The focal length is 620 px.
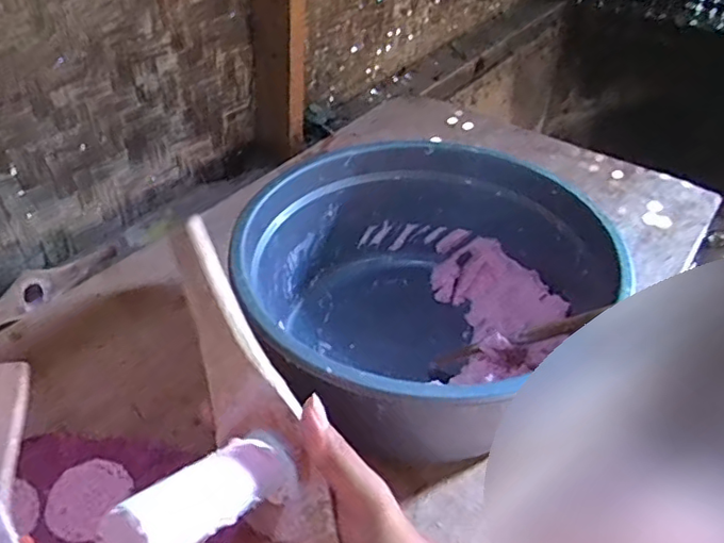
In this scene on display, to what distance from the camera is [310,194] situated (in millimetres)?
785

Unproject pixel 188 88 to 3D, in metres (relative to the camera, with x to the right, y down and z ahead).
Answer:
(-0.307, -0.324, 1.083)

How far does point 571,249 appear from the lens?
0.748 metres

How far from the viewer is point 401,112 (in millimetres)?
1225

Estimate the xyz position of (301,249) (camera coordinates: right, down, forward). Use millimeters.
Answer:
(-80, -29, 816)

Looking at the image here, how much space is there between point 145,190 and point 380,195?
49.2 cm

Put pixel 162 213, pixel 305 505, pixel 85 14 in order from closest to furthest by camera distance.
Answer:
pixel 305 505, pixel 85 14, pixel 162 213

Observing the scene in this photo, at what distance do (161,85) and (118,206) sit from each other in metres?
0.220

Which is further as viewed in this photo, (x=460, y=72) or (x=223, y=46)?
(x=460, y=72)

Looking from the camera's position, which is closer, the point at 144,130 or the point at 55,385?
the point at 55,385

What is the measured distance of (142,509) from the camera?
0.252 meters

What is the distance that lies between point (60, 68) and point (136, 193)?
0.263m

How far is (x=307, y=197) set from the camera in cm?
77.7

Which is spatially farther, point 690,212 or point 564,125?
point 564,125

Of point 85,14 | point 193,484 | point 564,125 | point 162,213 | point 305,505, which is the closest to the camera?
point 193,484

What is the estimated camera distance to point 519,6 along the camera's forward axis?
6.196ft

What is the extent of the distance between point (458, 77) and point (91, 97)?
36.57 inches

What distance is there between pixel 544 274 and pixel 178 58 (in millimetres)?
699

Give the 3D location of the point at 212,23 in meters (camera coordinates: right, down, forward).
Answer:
(-0.258, -0.427, 1.054)

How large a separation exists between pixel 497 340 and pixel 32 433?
515 millimetres

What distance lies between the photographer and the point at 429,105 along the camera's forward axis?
1228 millimetres

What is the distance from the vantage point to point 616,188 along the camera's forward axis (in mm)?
1064

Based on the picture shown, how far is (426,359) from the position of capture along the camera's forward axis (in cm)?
78.7
